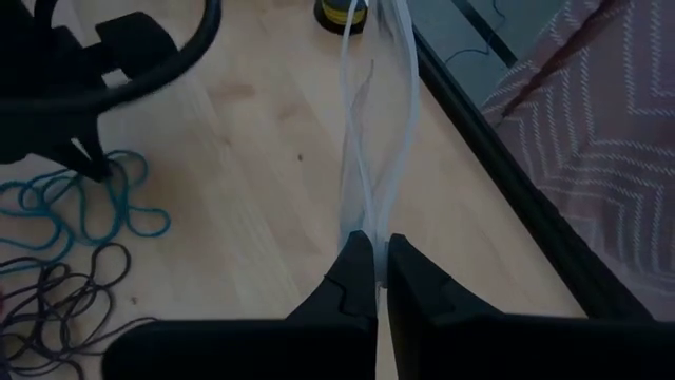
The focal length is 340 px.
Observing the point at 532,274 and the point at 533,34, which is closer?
the point at 532,274

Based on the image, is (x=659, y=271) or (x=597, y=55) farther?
(x=659, y=271)

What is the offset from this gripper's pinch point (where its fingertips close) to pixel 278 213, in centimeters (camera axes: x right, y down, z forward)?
(-6.3, 0.1, 18.7)

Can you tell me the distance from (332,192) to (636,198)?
872 mm

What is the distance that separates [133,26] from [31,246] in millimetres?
185

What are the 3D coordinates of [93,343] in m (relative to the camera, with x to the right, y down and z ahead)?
(-0.176, 0.108, 0.242)

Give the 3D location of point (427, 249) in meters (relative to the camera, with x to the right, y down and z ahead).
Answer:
(0.076, 0.051, 0.300)

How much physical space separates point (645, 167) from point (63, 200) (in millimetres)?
1044

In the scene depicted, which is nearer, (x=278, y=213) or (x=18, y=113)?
(x=18, y=113)

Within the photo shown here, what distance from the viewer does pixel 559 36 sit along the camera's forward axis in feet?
2.57

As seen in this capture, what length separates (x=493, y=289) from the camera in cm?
29.4

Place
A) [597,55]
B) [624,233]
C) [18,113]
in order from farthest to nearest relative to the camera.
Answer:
[624,233] → [597,55] → [18,113]

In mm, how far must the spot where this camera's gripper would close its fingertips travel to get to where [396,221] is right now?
201

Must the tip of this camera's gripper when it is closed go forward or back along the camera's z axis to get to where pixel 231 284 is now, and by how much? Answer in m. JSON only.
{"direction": "forward", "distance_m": 0.160}

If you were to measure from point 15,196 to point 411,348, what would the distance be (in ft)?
1.14

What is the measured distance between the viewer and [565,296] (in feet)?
0.98

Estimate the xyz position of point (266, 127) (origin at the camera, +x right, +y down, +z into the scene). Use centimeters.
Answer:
(-7.0, -6.1, 32.6)

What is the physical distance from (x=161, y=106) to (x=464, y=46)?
4.374 feet

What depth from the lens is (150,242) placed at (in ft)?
0.90

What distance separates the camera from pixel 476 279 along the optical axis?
295 millimetres

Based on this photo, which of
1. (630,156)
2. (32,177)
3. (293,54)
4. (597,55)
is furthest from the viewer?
(630,156)

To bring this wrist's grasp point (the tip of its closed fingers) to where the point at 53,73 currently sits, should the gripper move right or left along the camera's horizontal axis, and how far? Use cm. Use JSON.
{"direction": "left", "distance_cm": 15.7}

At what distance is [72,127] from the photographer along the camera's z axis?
21.1 centimetres

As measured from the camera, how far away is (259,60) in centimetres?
35.5

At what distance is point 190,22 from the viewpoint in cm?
36.3

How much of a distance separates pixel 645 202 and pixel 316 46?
868 mm

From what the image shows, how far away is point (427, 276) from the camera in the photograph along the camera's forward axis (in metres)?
0.07
